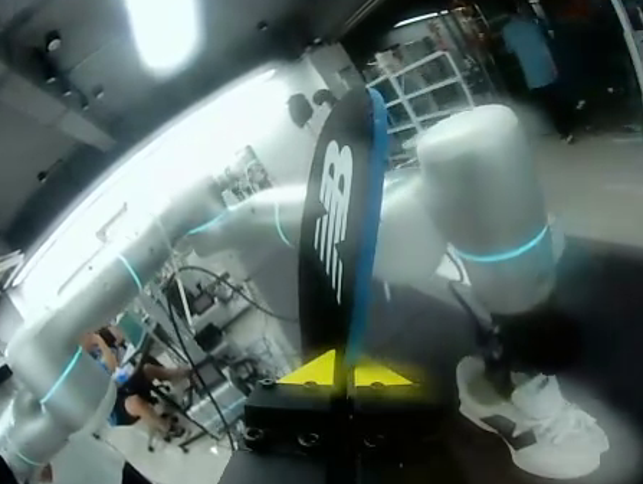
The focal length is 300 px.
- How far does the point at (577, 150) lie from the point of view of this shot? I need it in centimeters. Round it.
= 212
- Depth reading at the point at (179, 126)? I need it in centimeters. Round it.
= 399
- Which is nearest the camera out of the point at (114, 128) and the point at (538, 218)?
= point at (538, 218)
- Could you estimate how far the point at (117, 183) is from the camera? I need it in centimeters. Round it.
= 379
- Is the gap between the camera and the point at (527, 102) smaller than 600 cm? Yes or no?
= yes
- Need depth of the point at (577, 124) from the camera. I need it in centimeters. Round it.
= 249
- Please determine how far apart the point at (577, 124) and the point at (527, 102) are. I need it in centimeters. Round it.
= 93
